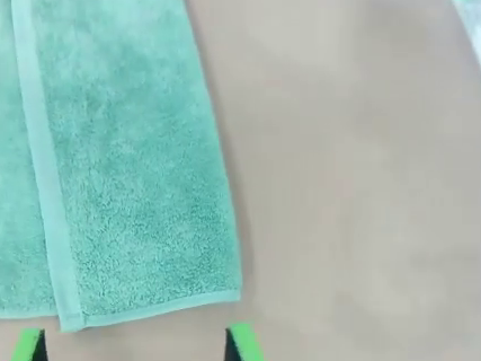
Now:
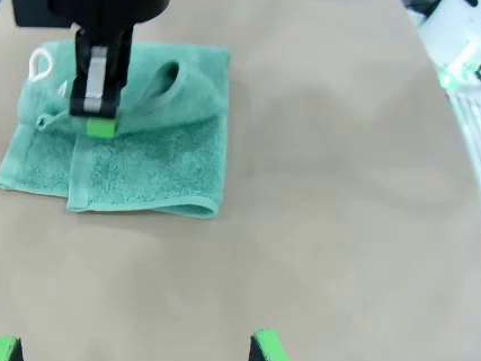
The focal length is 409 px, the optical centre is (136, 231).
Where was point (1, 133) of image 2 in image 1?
out of view
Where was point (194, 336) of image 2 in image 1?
[205, 309]
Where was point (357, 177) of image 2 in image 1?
[373, 110]
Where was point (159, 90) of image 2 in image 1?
moved
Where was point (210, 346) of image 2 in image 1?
[223, 318]
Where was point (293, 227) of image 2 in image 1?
[306, 173]
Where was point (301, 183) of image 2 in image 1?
[312, 120]
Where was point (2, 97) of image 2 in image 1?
out of view
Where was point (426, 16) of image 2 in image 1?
out of view
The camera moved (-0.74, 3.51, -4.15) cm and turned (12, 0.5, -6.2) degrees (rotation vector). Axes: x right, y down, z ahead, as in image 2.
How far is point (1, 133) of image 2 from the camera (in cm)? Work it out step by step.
Match in image 1: out of view, so can't triangulate
Depth ≈ 38.1 cm
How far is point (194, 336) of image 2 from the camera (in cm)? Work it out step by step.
Match in image 1: (205, 309)
Lens distortion: small
Corrected for the turn = (205, 309) rotated by (-12, -0.5, 6.2) degrees = (192, 410)
Disparity in y = 410 - 336 = 74 px
Pixels from centre = 410 - 231 = 179 px
Depth = (focal length × move down - pixels from centre × move ahead) / disparity = (409 × 3.51 - 179 × (-4.15)) / 74 = (1435.59 - (-742.85)) / 74 = 2178.44 / 74 = 29.4 cm
